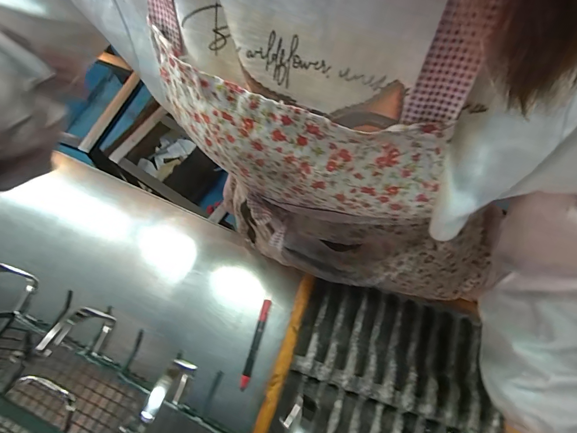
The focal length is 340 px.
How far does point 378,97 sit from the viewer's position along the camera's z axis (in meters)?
0.185

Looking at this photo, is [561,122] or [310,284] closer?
[561,122]

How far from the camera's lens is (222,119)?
21.4cm

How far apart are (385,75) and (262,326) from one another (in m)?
0.544

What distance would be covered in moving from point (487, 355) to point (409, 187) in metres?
0.243

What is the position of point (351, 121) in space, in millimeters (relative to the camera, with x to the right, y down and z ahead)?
(36, -55, 194)

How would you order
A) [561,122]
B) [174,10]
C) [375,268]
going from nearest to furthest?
1. [561,122]
2. [174,10]
3. [375,268]

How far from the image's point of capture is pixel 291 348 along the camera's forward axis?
55.3 centimetres

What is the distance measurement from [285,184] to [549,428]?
11.59 inches

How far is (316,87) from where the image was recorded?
7.57 inches

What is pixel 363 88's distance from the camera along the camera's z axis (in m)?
0.186

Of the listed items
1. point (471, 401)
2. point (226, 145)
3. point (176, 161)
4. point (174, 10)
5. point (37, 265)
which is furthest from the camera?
point (176, 161)

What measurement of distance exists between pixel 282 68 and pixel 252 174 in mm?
77

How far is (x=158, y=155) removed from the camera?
1.246 meters

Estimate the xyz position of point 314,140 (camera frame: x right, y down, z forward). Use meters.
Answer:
(0.015, -0.045, 0.198)

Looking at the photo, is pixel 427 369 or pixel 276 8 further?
pixel 427 369

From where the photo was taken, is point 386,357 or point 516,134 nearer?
point 516,134

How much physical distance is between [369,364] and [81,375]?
0.415m

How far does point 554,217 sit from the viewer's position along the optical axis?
0.849ft

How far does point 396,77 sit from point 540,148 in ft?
0.282

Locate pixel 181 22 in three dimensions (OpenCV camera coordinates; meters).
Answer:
(-0.060, -0.108, 0.188)

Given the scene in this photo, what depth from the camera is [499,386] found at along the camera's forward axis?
12.40 inches

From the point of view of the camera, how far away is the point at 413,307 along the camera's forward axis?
61.0cm
